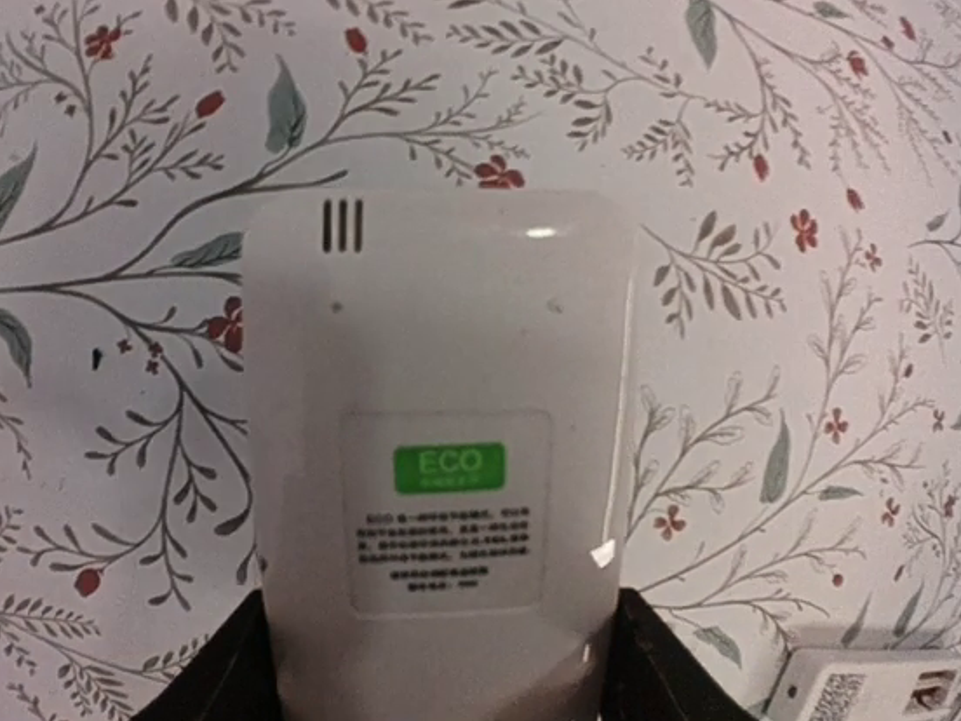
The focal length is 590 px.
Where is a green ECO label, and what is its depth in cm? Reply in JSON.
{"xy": [455, 467], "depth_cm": 7.7}
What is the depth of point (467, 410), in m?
0.076
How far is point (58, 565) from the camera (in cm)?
14.6
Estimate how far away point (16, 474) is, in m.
0.146
